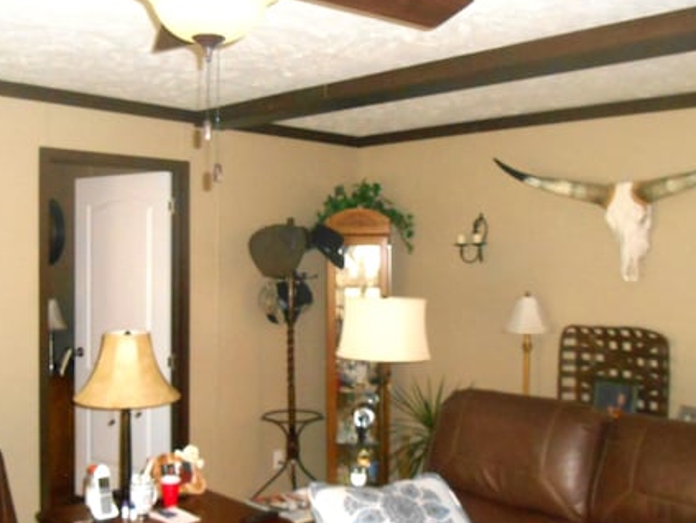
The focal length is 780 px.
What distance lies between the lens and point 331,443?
492 centimetres

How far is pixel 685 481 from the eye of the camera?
102 inches

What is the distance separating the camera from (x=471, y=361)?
496 centimetres

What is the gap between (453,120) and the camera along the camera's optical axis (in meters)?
4.88

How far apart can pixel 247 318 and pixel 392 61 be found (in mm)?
2019

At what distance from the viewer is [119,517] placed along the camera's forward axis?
2.88 meters

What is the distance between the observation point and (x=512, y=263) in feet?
15.7

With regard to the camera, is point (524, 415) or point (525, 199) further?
point (525, 199)

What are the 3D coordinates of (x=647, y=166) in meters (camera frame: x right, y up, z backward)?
(1.58, 0.50, -4.26)

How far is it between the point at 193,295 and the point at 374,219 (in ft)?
3.91

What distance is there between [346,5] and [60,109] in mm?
2490

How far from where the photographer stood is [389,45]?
3.07m

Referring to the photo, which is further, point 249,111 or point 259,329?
point 259,329

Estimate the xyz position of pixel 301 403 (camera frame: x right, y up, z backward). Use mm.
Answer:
(-306, -938, -5136)

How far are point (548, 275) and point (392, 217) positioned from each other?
1.01 metres

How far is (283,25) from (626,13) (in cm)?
116

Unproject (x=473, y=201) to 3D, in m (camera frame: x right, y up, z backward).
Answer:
(0.78, 0.38, -5.00)

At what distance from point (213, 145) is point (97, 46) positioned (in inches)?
64.3

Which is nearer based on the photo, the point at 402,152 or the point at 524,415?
the point at 524,415

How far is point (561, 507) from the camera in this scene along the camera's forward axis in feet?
9.21

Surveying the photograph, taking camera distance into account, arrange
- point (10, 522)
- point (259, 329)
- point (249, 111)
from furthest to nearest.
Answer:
point (259, 329) > point (249, 111) > point (10, 522)

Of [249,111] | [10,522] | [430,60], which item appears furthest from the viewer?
[249,111]

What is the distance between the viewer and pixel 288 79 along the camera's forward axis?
11.9ft
